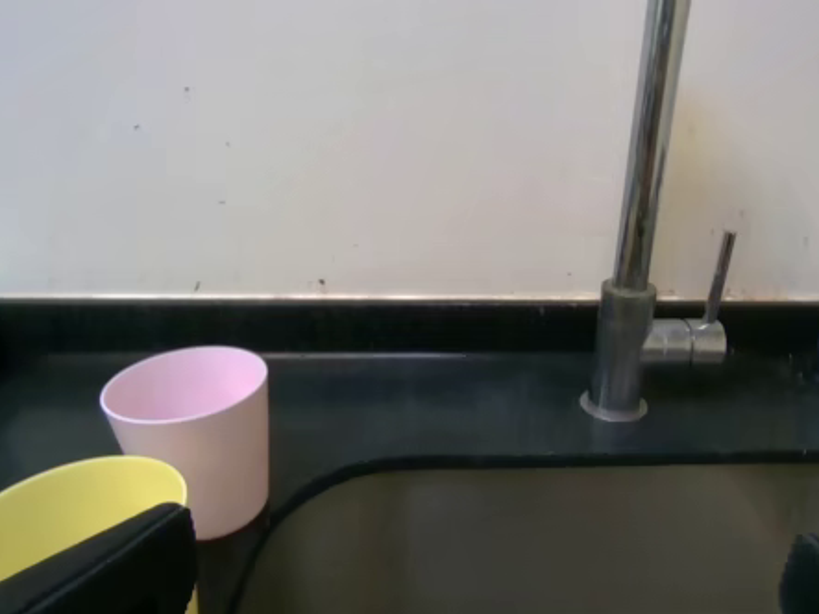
The pink cup seen at (156, 396) lies at roughly 31.8 cm from the camera.
The faucet sits 32.3 cm from the gripper's fingertips.
In this image, the yellow cup seen at (74, 500) sits on the gripper's left.
The forward distance from the fingertips along the tool axis to the yellow cup seen at (74, 500) is 10.9 cm.
From the hand's current position, the pink cup seen at (156, 396) is to the left.
